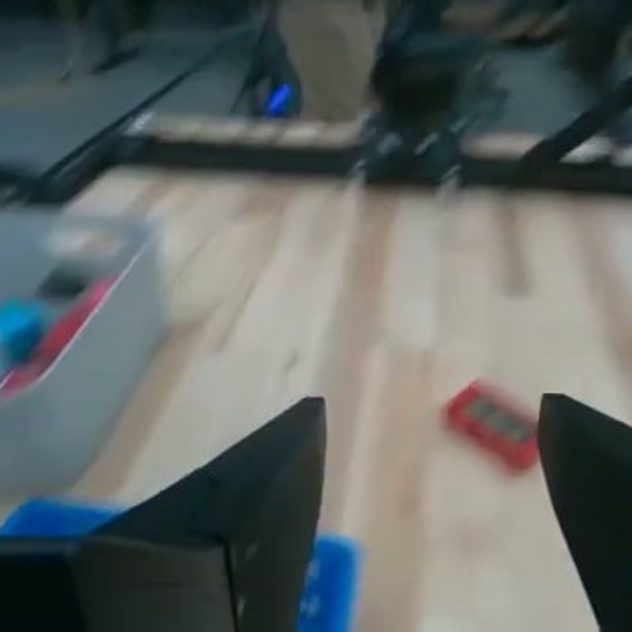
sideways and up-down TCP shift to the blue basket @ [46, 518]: left: 16 cm and down: 11 cm
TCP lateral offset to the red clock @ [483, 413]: right: 5 cm
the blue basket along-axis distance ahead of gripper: 10 cm
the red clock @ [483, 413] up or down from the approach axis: down
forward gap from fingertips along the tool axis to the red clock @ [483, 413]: 23 cm
